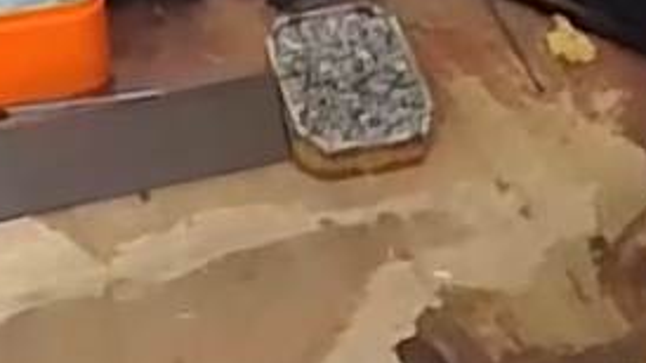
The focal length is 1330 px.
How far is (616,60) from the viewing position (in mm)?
599

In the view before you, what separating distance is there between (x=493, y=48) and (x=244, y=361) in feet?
0.66

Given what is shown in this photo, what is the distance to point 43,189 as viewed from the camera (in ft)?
1.79

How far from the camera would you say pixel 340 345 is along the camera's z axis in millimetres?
500

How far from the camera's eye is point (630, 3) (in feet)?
2.01

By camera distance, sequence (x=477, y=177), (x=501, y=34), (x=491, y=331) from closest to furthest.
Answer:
(x=491, y=331), (x=477, y=177), (x=501, y=34)

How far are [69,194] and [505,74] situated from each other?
0.20 m

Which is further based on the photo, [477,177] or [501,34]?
[501,34]

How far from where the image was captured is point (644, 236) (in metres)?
0.53

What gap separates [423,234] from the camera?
53.7 cm

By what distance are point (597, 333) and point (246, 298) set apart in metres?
0.13

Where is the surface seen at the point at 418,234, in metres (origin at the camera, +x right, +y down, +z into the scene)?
(0.038, 0.021, 0.538)

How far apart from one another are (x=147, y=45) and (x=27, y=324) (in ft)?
0.55

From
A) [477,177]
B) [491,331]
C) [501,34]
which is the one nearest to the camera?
[491,331]

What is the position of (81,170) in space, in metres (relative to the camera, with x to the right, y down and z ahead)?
(-0.100, -0.004, 0.547)

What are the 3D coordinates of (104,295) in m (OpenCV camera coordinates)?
(-0.085, 0.044, 0.512)

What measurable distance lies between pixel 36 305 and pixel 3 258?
3.0 centimetres

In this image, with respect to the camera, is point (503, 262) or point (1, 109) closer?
point (503, 262)

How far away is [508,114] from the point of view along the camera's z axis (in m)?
0.58

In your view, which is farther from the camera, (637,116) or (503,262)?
(637,116)

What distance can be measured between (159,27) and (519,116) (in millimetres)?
174

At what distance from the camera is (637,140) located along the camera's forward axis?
0.57 m

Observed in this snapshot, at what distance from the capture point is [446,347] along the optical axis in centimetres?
49.7
